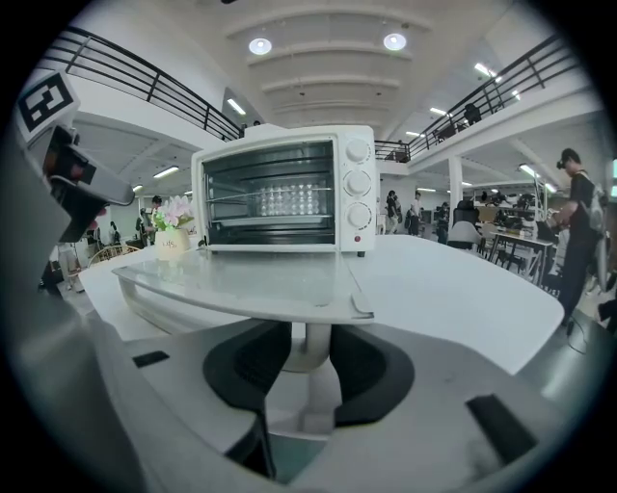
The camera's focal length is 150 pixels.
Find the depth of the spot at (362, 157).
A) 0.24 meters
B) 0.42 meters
A) 0.24 meters
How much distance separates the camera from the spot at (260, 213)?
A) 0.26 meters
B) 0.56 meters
B) 0.56 meters
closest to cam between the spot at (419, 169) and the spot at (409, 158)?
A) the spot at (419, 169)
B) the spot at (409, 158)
A) the spot at (419, 169)
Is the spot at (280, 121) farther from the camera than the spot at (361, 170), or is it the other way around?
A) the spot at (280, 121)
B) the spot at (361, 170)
A) the spot at (280, 121)
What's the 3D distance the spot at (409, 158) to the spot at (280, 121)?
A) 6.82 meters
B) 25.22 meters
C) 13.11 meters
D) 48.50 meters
A) 6.82 meters
